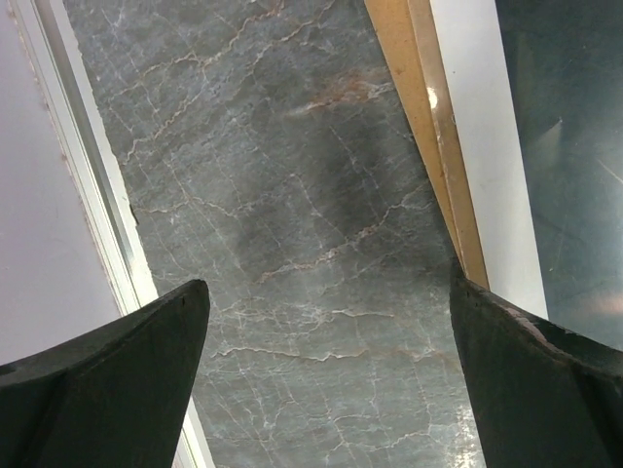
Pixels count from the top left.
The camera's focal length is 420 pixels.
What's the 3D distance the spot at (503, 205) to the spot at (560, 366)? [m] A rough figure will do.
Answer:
0.07
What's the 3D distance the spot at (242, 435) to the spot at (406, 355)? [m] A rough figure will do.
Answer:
0.10
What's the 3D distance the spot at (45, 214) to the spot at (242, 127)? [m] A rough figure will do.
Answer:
0.15
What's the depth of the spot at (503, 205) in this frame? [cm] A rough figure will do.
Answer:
13
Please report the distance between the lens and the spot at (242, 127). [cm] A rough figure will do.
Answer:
16
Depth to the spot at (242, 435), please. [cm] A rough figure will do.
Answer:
22
